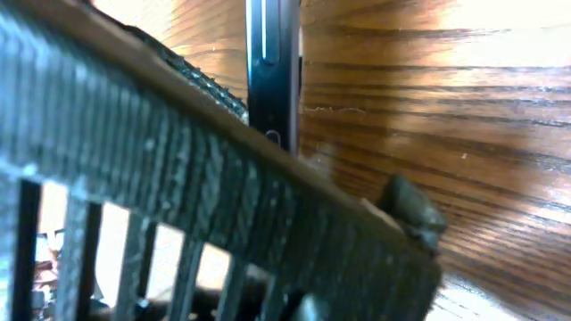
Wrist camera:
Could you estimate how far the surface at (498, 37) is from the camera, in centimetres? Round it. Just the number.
8
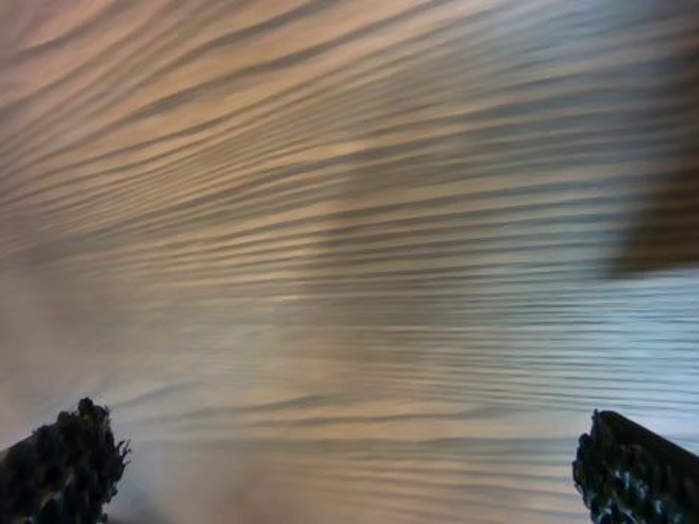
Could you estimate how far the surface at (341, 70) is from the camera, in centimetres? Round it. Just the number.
12
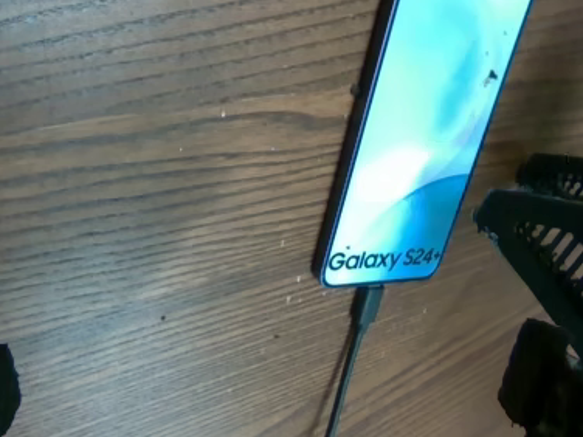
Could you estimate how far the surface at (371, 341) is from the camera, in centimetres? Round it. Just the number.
28
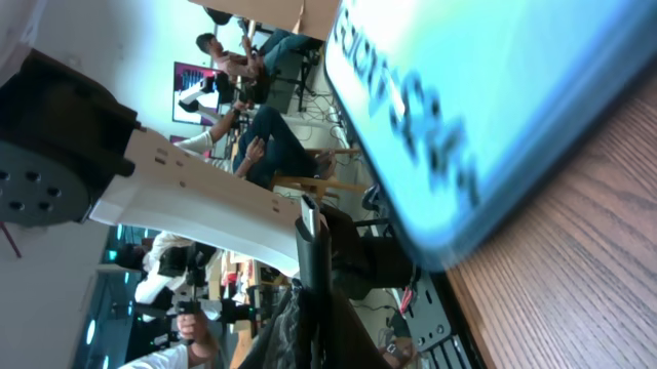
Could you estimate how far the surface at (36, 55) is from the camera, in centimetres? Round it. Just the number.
20
